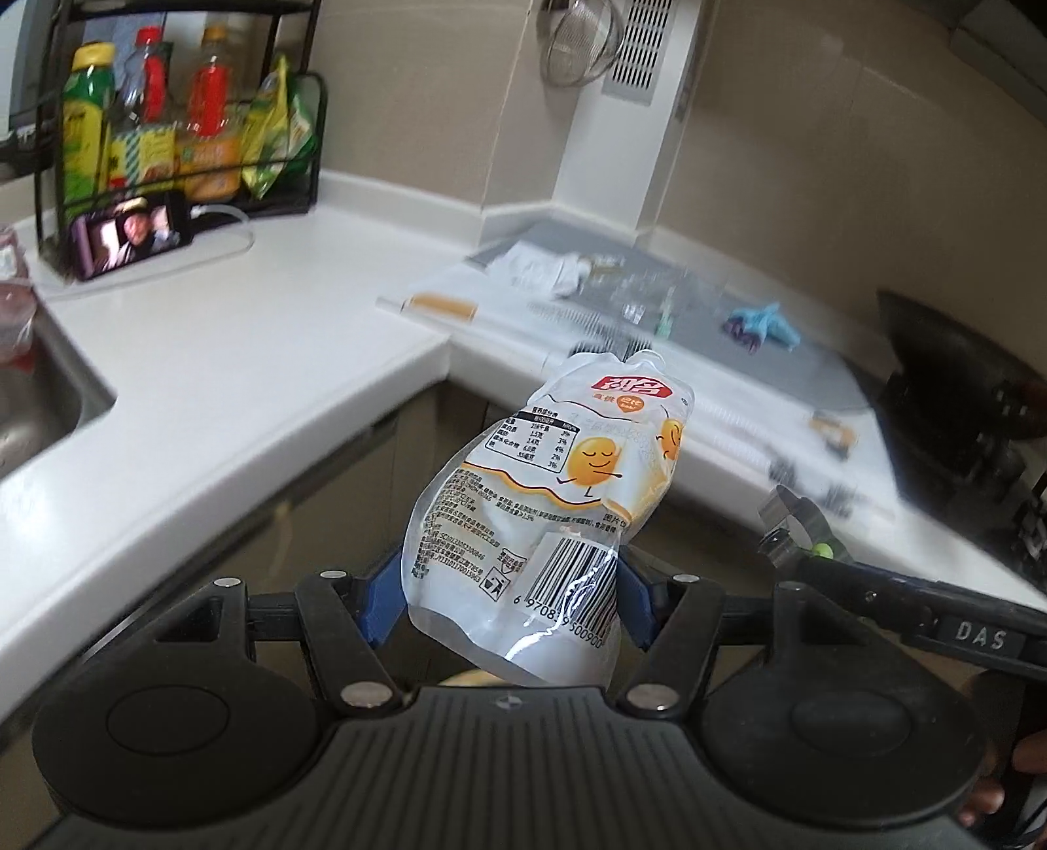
> Say which is more distant from the camera: the white desk at pixel (215, 367) or the crumpled white snack pouch at pixel (544, 504). Answer in JSON.
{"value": "white desk"}
> will need to grip the crumpled white snack pouch at pixel (544, 504), how wide is it
(Unit: centimetres) Answer in JSON.
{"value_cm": 7}
> In three-dimensional space, how far apart are the white desk at pixel (215, 367) and the crumpled white snack pouch at pixel (544, 504), in centimetres? Answer in JSON.
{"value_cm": 27}
